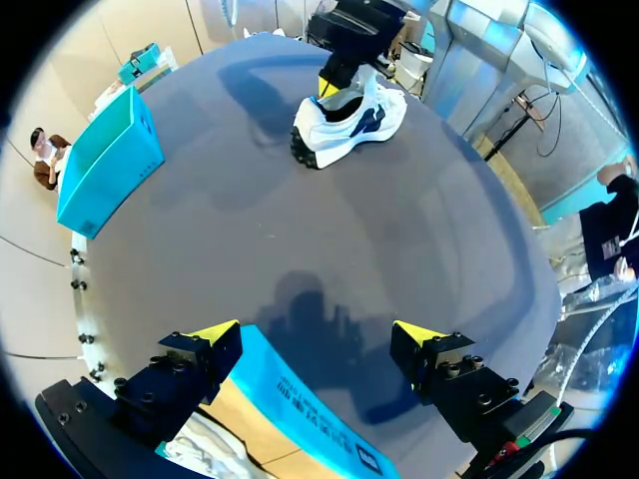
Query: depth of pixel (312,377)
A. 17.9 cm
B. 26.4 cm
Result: B
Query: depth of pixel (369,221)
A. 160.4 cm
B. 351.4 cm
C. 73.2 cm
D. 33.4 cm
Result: D
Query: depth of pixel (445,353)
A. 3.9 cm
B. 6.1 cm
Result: B
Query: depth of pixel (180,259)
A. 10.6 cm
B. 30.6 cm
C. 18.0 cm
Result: B
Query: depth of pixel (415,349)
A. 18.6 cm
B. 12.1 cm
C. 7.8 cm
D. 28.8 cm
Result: C
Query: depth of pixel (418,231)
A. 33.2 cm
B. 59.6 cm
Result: A
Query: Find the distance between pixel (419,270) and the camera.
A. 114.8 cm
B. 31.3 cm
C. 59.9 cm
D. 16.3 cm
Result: B
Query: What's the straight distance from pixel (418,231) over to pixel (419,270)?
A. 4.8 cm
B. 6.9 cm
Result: B
